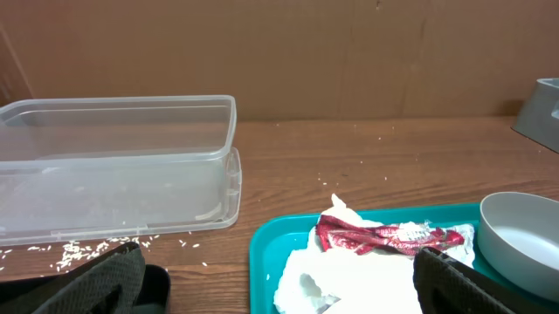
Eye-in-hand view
The left/right displacement of the bowl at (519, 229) relative to the tool tip is 278 millimeters right.
To be level with the bowl, the gripper must still advance 186 millimeters.
